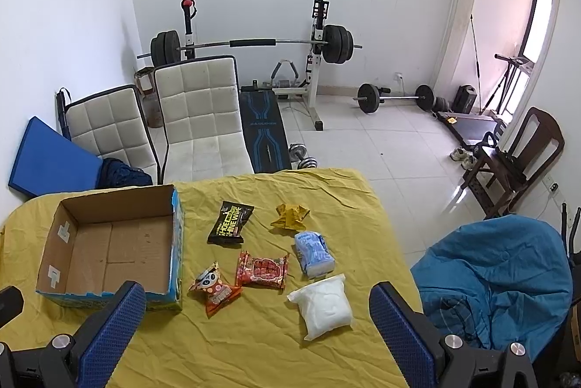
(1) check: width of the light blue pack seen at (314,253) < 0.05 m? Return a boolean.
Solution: False
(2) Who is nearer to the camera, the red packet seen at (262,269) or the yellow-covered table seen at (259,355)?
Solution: The yellow-covered table
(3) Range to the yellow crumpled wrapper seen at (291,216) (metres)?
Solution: 0.639 m
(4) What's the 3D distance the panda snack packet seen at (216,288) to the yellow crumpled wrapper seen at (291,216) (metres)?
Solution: 0.245 m
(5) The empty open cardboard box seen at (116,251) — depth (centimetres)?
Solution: 58.6 cm
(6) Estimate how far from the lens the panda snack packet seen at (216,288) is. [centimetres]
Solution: 52.9 cm
